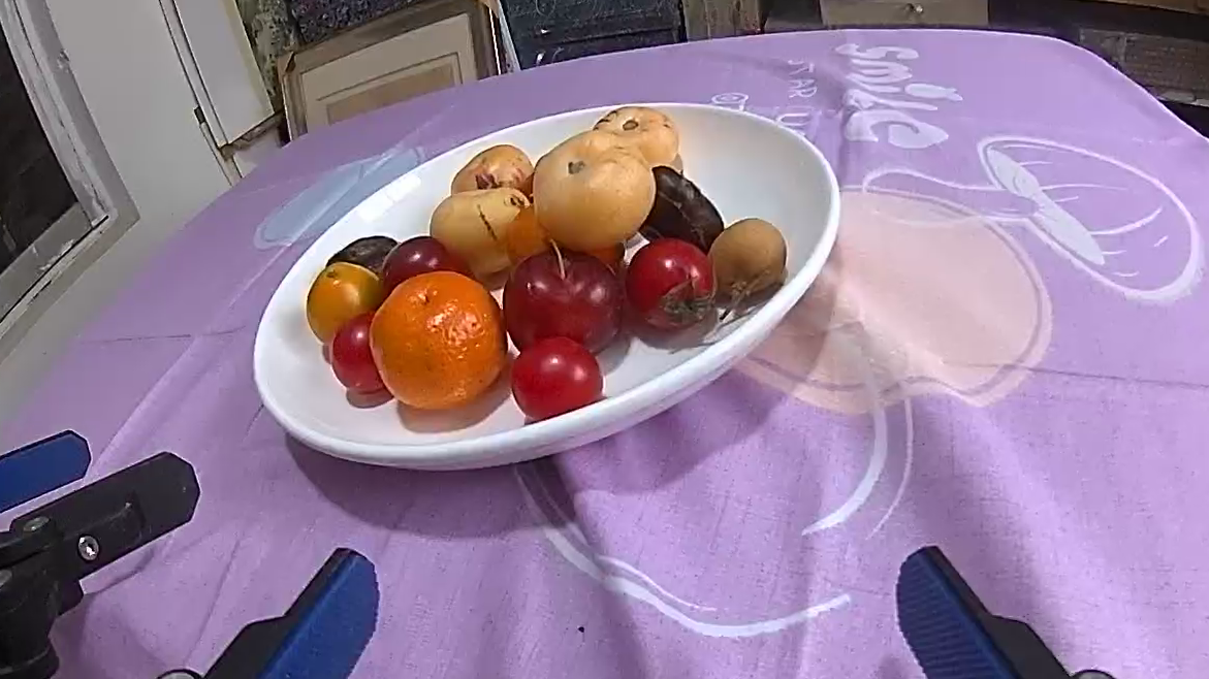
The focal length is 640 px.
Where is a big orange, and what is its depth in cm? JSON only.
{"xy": [437, 340], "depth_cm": 19.6}
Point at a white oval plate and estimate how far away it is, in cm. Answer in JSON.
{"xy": [770, 164], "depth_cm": 27.3}
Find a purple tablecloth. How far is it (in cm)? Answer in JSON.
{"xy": [1111, 443], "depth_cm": 16.0}
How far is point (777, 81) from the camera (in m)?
0.446
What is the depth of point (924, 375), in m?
0.194
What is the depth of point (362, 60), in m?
1.261
